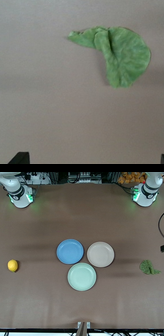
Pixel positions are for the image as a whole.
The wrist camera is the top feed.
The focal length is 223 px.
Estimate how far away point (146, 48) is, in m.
0.39
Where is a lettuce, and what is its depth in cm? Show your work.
Pixel: (122, 55)
Edge pixels: (94, 27), (139, 76)
Size in pixels = √((139 - 94)² + (76 - 27)²) = 67 px
True size ≈ 11.9 cm
Depth = focal length × true size / size in pixels = 223 × 11.9 / 67 = 39.6 cm
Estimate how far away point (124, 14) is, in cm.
37.4
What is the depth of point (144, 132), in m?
0.44
